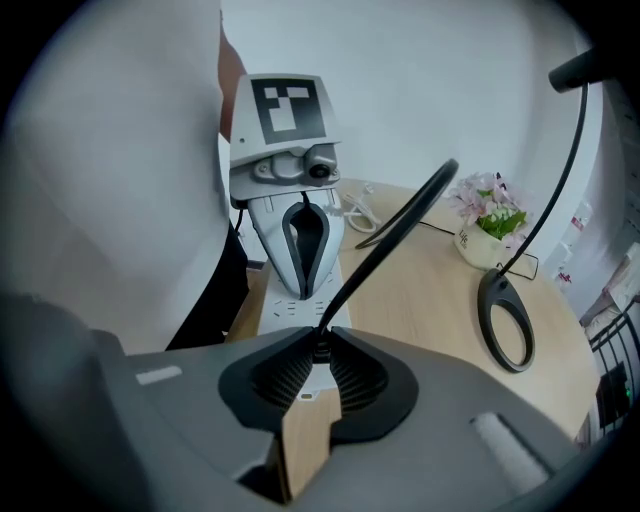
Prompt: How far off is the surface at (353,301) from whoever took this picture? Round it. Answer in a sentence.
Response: From where the picture was taken, the surface at (353,301) is about 0.19 meters away.

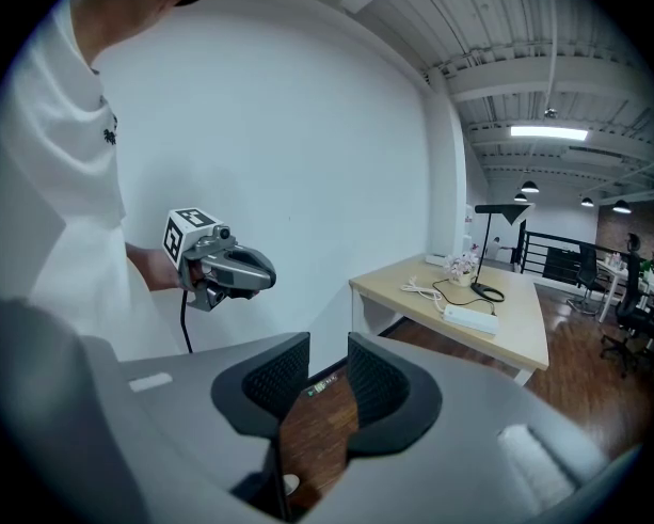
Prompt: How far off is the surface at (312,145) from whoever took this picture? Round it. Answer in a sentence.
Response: From where the picture was taken, the surface at (312,145) is about 0.66 meters away.

